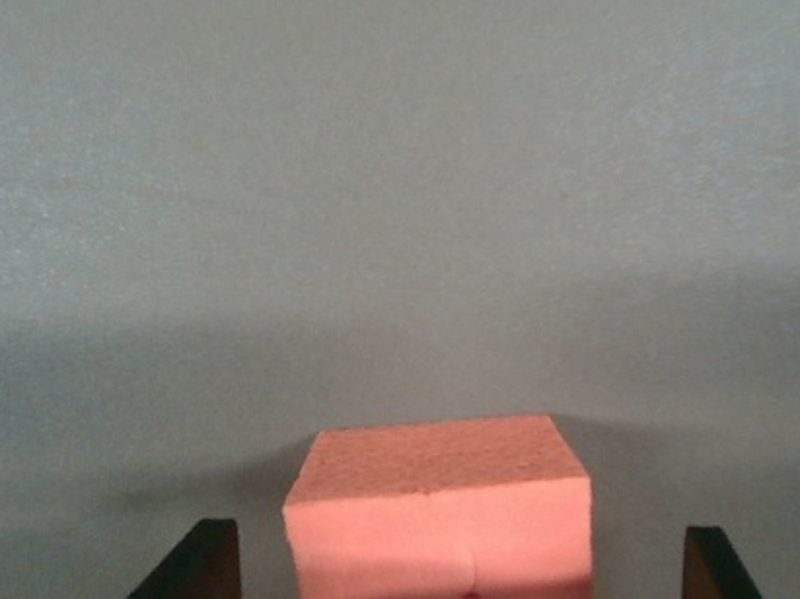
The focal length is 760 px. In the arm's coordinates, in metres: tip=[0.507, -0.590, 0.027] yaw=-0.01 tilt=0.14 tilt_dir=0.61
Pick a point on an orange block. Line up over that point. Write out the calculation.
Orange block: pixel (446, 578)
Going straight down, the gripper lands at: (462, 569)
Gap right in the image ~ -0.004 m
Gap up in the image ~ 0.007 m
Image right, in the arm's axes = (cos(yaw), sin(yaw)) = (cos(-0.01), sin(-0.01)) = (1.000, -0.010)
Image up, in the arm's axes = (-sin(yaw), cos(yaw)) = (0.010, 1.000)
Move = gap right * image right + gap up * image up = -0.004 * (1.000, -0.010) + 0.007 * (0.010, 1.000) = (-0.004, 0.007) m
Goal = tip + move = (0.507, -0.590) + (-0.004, 0.007) = (0.503, -0.583) m
Length of the move = sqrt((-0.004)**2 + 0.007**2) = 0.008 m
Already lined up (within 0.02 m)? 0.008 < 0.02, so yes
